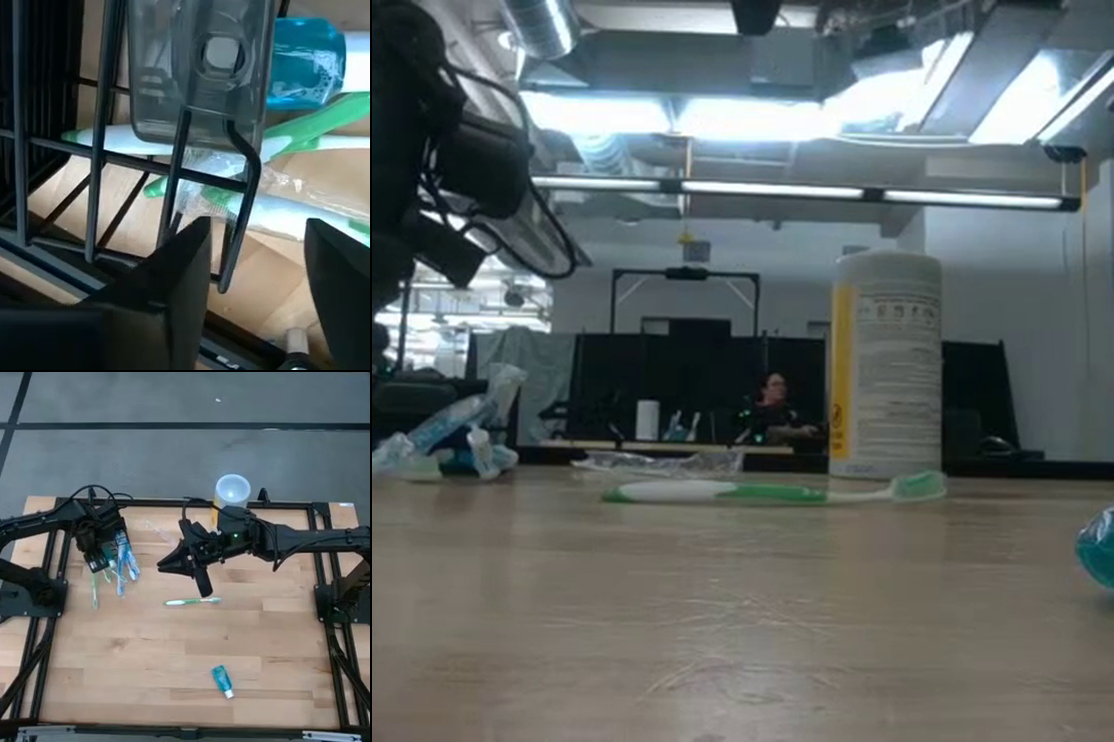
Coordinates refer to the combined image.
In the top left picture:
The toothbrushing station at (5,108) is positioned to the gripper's left.
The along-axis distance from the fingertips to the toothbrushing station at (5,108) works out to 2.2 centimetres.
